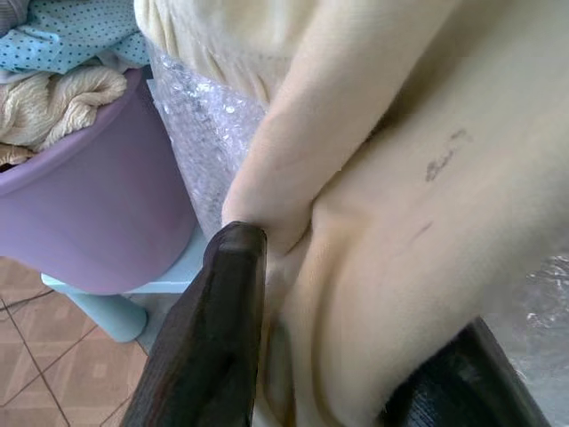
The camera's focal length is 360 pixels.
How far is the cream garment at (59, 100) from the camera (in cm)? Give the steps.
Actual span ≈ 4.7 cm
Opposite edges: (51, 74), (70, 132)
Span in pixels = sqrt((70 - 51)^2 + (132 - 74)^2) = 61 px
Depth = focal length * actual span / span in pixels = 360 * 4.7 / 61 = 27.7 cm
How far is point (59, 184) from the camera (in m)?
0.32
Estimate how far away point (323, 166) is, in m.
0.08
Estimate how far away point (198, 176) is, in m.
0.25
